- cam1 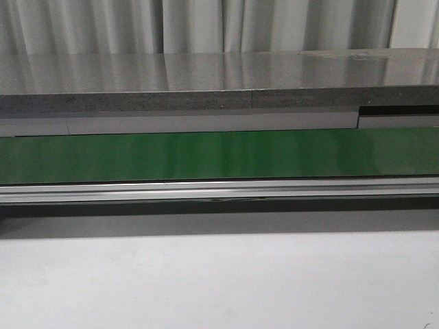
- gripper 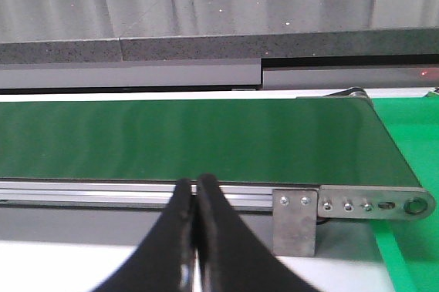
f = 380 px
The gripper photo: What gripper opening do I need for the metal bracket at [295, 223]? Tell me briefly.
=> 3.2 centimetres
